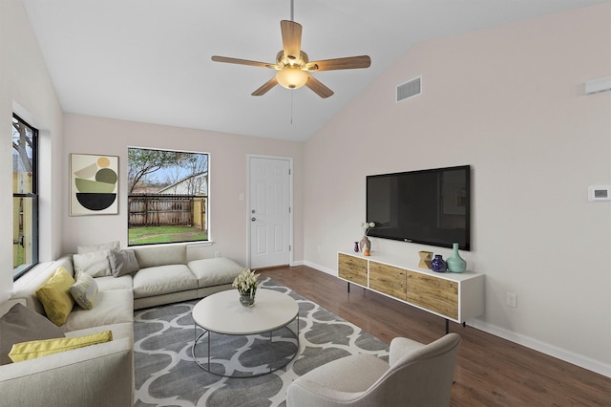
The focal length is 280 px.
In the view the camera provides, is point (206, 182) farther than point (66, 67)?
Yes

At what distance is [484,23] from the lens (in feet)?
8.98

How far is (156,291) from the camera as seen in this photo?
3322 mm

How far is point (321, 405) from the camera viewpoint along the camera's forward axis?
1229 mm

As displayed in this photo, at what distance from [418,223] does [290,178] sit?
2.77 m

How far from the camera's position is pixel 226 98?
3.96 meters

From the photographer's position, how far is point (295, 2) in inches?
101

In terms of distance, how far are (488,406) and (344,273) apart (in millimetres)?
2248

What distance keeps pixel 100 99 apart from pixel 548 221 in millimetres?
5066

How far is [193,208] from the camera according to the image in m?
4.82

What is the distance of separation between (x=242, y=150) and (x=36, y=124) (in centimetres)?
271

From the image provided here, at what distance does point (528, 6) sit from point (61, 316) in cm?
445

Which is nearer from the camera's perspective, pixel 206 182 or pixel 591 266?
pixel 591 266

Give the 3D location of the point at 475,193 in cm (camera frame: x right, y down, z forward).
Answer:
(175, -10, 293)

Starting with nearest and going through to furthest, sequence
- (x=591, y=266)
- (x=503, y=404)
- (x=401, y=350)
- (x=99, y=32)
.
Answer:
(x=401, y=350), (x=503, y=404), (x=591, y=266), (x=99, y=32)

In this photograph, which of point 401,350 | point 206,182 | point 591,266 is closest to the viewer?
point 401,350

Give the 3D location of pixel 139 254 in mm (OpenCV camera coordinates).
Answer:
(-2250, 694, 3861)

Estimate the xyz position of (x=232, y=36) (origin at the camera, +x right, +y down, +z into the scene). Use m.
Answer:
(-0.75, -1.71, 2.91)

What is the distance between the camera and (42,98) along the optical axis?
9.12ft

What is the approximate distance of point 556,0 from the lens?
2254 mm

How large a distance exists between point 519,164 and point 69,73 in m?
4.75

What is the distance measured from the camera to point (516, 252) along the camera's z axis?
8.68ft

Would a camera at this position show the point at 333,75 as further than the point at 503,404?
Yes
